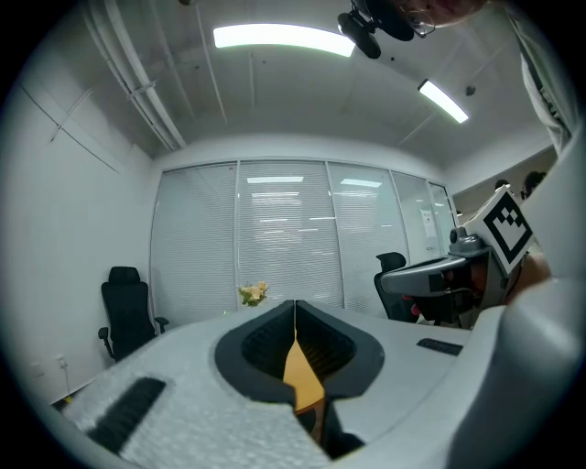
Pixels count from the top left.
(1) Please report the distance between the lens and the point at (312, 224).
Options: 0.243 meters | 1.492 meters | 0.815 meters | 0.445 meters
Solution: 1.492 meters
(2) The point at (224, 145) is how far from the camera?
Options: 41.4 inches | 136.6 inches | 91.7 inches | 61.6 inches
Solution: 61.6 inches
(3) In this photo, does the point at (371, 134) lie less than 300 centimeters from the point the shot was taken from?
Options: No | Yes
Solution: Yes
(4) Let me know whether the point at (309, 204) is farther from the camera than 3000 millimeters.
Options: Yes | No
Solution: No
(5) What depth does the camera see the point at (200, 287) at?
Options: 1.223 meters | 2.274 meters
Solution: 1.223 meters
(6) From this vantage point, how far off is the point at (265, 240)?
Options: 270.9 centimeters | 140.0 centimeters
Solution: 140.0 centimeters
